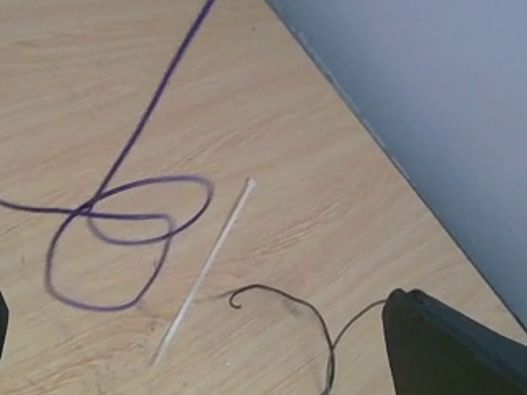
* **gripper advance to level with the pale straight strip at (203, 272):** 0.27 m
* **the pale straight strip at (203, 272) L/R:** Right
